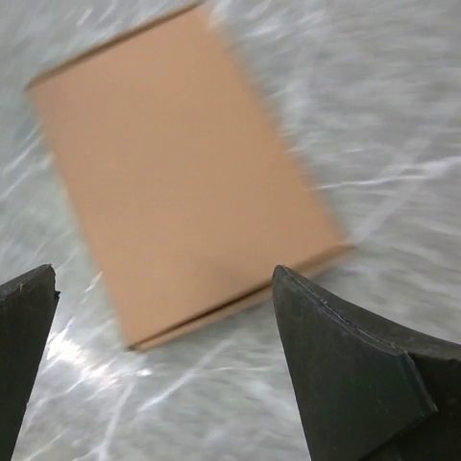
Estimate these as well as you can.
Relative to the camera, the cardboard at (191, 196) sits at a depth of 30 cm.
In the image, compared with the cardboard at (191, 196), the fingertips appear lower.
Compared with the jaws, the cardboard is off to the right.
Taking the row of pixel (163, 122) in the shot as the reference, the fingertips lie below it.
